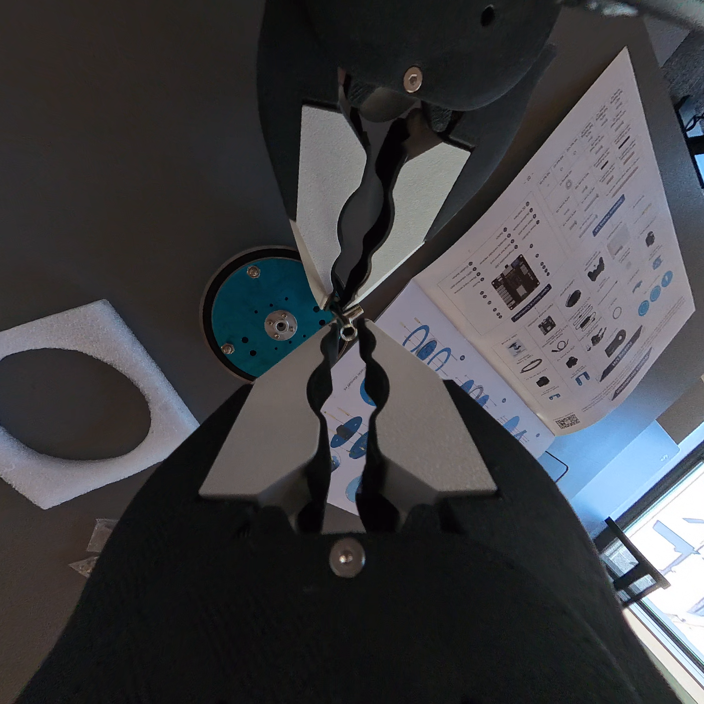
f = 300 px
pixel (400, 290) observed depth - 0.230 metres.
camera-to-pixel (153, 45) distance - 0.143 metres.
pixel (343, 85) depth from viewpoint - 0.097 metres.
